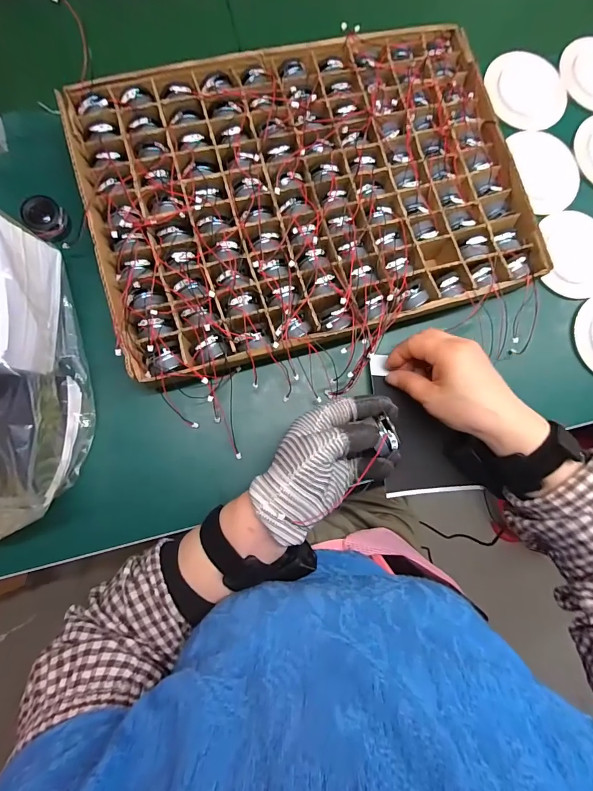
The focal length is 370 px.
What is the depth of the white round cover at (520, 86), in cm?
44.0
